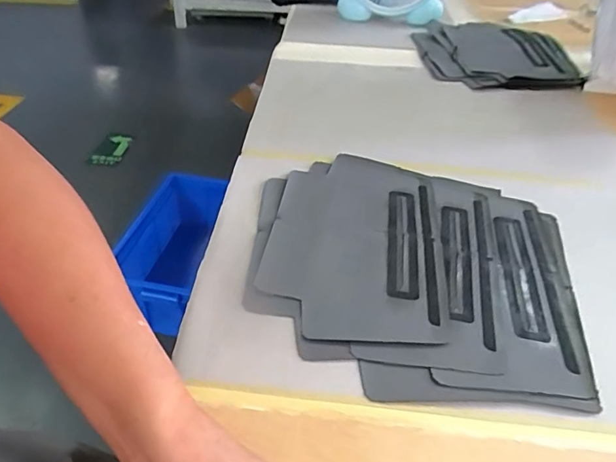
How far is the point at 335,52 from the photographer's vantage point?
898 mm

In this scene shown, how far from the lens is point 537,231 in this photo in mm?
537

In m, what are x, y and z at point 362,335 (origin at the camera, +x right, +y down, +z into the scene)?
(0.044, 0.086, 0.404)

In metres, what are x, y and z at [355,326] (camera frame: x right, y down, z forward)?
(0.039, 0.080, 0.411)

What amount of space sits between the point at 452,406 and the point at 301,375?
0.112m

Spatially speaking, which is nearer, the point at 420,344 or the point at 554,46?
the point at 420,344

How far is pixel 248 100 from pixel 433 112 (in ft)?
3.974

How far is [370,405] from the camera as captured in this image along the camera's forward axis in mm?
358

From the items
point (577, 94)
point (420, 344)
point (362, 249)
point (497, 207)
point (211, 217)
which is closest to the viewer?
point (420, 344)

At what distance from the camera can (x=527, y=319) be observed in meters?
0.437

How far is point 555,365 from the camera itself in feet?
1.301

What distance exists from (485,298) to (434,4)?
2.367 feet

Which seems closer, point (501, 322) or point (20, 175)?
point (20, 175)

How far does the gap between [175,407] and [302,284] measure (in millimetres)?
221

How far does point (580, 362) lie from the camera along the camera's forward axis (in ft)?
1.314

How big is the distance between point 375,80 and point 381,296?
0.568 metres

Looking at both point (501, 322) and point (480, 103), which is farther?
point (480, 103)

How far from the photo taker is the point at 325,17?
115.7 centimetres

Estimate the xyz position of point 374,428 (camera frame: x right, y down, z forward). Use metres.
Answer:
(0.047, 0.139, 0.347)

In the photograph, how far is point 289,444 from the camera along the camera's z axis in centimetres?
33.4

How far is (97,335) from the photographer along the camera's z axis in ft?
0.831

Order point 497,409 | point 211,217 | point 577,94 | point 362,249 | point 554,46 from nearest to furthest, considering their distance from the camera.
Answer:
point 497,409 < point 362,249 < point 577,94 < point 554,46 < point 211,217

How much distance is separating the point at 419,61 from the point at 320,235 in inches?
22.18
